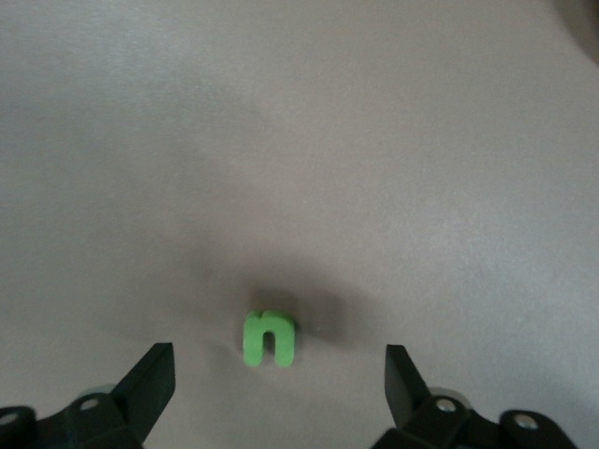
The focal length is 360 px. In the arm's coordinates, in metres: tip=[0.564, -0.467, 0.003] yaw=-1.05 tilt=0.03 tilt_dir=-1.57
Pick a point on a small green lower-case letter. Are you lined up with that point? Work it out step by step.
Small green lower-case letter: at (273, 322)
Spot straight below the gripper: (279, 365)
Offset right in the image ≈ -0.002 m
Offset up in the image ≈ 0.020 m
Image right, in the arm's axes = (cos(yaw), sin(yaw)) = (cos(-1.05), sin(-1.05)) = (0.498, -0.867)
Image up, in the arm's axes = (-sin(yaw), cos(yaw)) = (0.867, 0.498)
Move = offset right * image right + offset up * image up = -0.002 * (0.498, -0.867) + 0.020 * (0.867, 0.498) = (0.016, 0.012) m
Goal = tip + move = (0.564, -0.467) + (0.016, 0.012) = (0.580, -0.455) m
Length of the move = sqrt(0.016^2 + 0.012^2) = 0.02000 m
Lined up (within 0.02 m)? 0.02000 >= 0.02, so no
